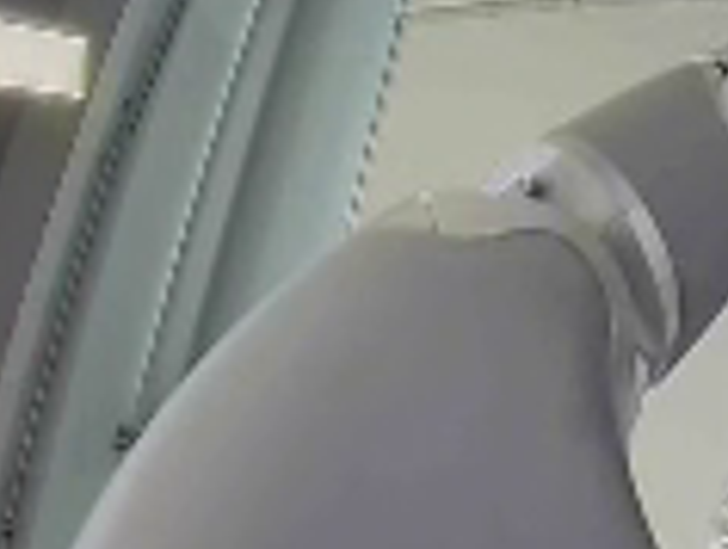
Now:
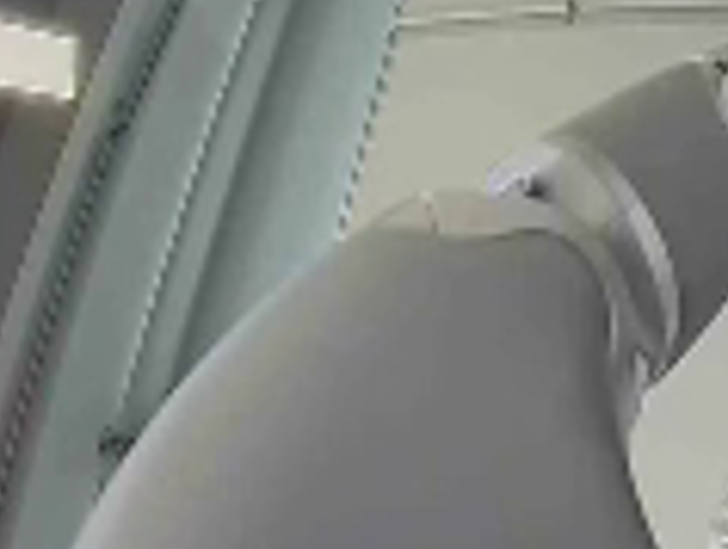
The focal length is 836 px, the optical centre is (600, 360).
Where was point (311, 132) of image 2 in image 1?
[320, 123]
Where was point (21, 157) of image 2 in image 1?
[31, 157]
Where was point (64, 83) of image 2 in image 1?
[72, 82]
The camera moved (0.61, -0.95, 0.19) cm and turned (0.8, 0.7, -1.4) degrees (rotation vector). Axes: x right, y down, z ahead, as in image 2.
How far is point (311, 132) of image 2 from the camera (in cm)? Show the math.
In image 1: (320, 123)
Lens distortion: too large to triangulate
Estimated depth ≈ 176.9 cm
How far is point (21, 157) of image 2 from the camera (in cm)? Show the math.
In image 1: (31, 157)
Lens distortion: too large to triangulate
Estimated depth ≈ 159.4 cm
